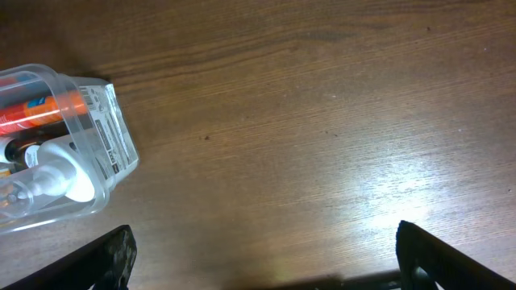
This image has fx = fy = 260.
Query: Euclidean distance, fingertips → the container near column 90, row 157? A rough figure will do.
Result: 0.19 m
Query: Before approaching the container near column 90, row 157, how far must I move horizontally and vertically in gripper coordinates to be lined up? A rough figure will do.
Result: 0.14 m to the left / 0.03 m down
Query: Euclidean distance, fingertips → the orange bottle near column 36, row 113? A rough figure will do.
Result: 0.28 m
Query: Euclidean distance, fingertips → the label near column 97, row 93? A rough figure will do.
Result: 0.25 m
